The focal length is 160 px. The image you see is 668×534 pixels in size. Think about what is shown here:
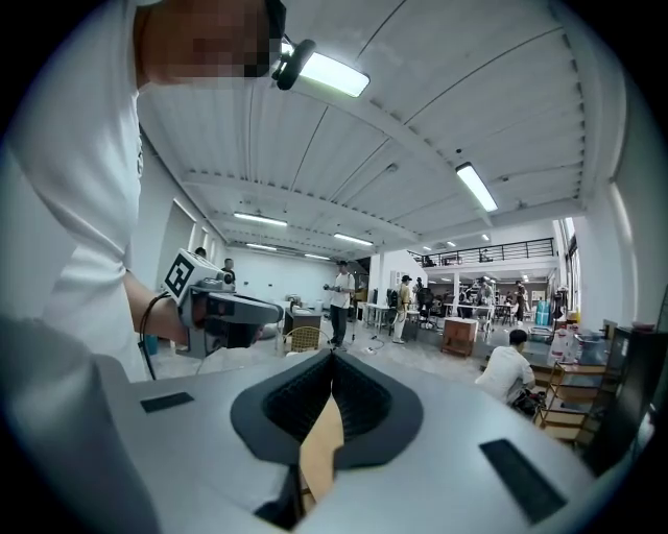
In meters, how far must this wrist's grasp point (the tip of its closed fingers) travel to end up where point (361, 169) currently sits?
2.50

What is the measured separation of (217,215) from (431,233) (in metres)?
5.88

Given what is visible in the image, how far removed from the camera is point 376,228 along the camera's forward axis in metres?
4.12

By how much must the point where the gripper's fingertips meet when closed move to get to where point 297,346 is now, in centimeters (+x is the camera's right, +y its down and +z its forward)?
(-58.6, 114.4, 219.3)

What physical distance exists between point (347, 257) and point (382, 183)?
12.529 feet

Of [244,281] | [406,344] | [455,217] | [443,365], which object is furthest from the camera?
[244,281]

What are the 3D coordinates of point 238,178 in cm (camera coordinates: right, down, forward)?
(-174.3, -165.3, 232.0)

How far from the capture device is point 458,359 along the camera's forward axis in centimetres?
247.3

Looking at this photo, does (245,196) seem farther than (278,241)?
No

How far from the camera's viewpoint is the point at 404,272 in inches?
223.16

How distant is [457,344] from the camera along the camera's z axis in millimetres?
2781

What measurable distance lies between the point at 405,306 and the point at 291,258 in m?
4.24

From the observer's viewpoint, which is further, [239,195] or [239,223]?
[239,223]

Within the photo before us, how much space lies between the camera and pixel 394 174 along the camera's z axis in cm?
203.8

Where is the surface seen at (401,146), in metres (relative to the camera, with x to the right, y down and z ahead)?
(0.787, -1.496, 1.518)

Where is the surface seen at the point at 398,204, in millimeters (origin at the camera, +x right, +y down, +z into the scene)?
(1224, -1294, 2833)

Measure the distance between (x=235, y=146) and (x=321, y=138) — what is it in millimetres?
1227

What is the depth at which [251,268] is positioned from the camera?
538.0 centimetres

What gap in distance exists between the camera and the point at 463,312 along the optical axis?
10.608 feet

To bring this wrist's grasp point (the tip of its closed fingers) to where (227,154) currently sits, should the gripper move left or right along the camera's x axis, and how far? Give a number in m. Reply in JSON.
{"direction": "left", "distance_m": 1.611}

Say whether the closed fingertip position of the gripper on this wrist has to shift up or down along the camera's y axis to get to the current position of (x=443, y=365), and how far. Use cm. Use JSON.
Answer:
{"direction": "down", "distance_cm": 168.9}

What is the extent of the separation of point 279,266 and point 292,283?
2.640 feet

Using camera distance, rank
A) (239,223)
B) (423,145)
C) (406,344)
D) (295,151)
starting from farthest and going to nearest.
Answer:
1. (239,223)
2. (406,344)
3. (295,151)
4. (423,145)

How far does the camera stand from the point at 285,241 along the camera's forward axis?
5474 millimetres

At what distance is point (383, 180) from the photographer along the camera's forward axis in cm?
222.8

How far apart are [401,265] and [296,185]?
4.59 metres

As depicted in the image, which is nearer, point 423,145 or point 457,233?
point 423,145
